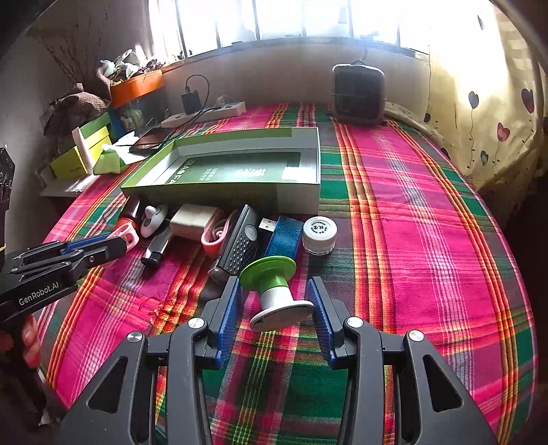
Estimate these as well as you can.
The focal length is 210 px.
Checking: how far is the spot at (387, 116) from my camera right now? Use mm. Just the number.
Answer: 440
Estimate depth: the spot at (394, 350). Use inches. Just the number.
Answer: 2.4
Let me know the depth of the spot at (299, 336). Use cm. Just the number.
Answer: 12.3
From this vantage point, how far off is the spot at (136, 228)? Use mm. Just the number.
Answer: 192
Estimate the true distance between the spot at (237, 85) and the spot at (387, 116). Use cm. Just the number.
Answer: 46.7
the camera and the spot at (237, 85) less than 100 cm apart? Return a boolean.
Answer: True
